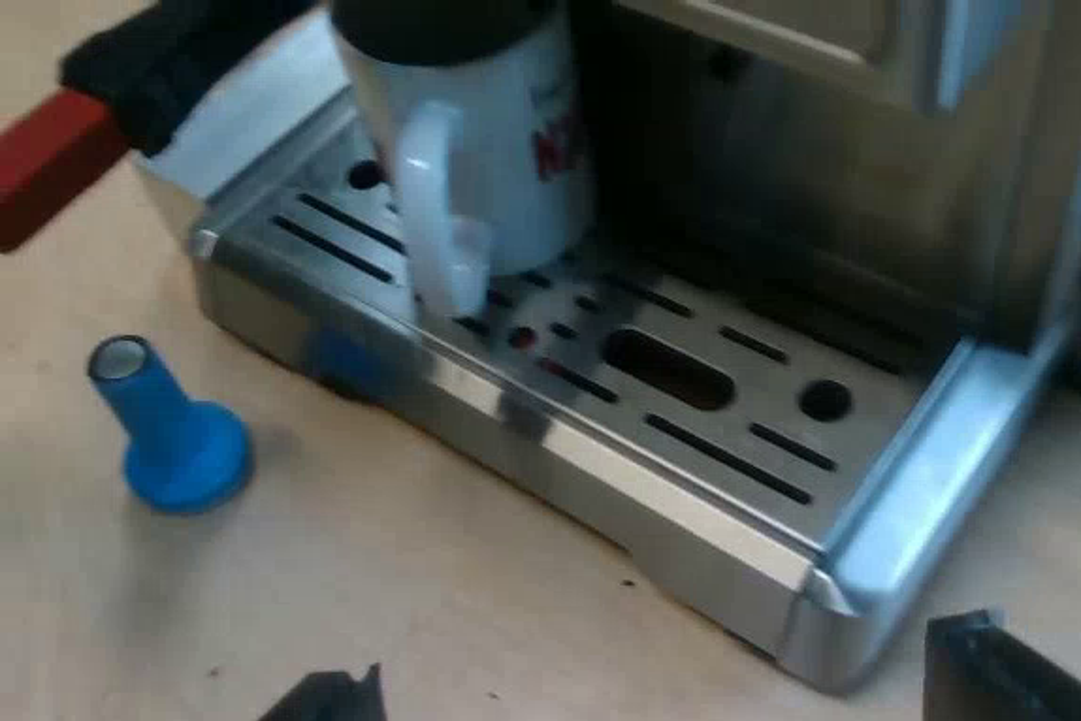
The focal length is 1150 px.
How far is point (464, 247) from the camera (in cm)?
40.9
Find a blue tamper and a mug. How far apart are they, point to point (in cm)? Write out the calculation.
Blue tamper: at (170, 433), depth ≈ 44.2 cm
Mug: at (481, 142), depth ≈ 39.2 cm
Difference in the image plane ≈ 15.8 cm
Depth difference = 44.2 - 39.2 = 5.0 cm
Straight-line distance = √(difference in the image plane² + depth difference²) = √(15.8² + 5.0²) = 16.6 cm
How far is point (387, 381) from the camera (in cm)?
44.5
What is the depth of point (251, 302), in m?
0.47
